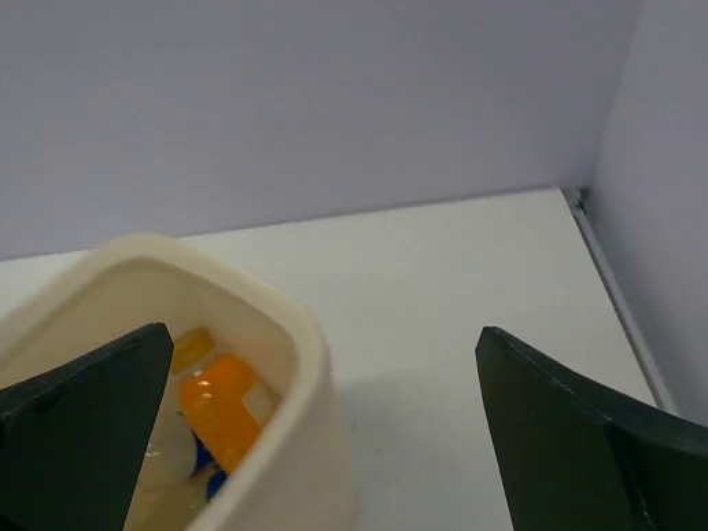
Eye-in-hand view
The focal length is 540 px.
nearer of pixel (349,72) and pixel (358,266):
pixel (349,72)
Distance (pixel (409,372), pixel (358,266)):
0.16 m
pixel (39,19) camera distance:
0.51 m
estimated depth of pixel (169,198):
0.69 m
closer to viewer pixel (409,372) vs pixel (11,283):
pixel (409,372)
